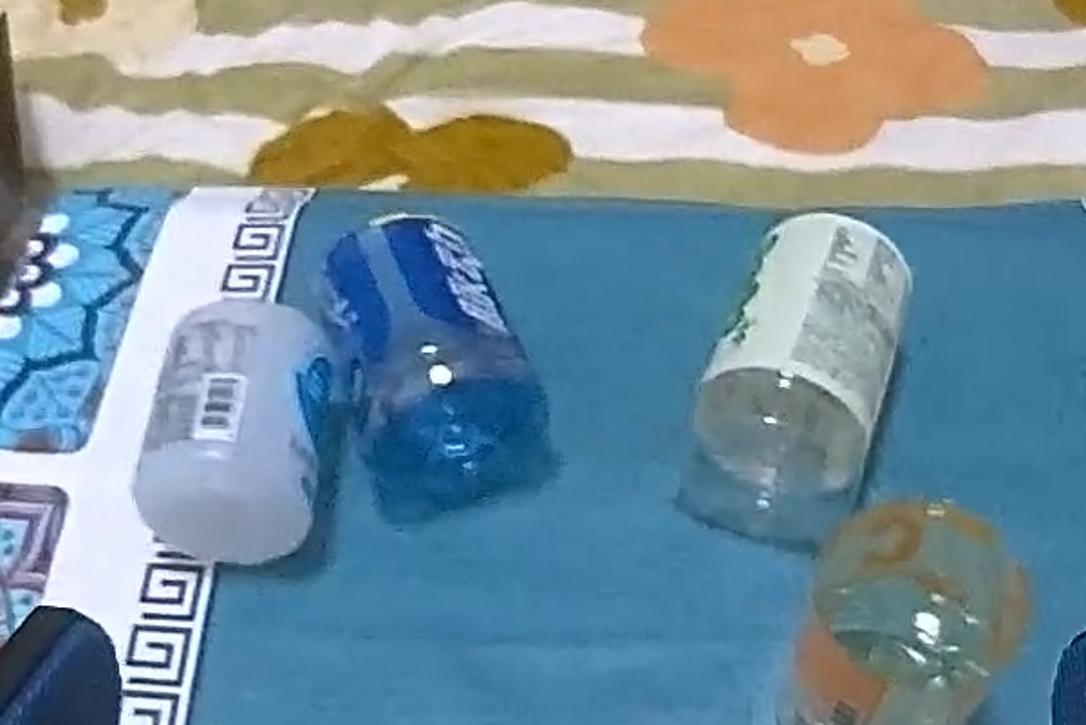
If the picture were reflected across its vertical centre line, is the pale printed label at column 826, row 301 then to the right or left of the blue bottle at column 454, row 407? left
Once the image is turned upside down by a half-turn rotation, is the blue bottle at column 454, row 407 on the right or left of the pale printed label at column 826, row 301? right
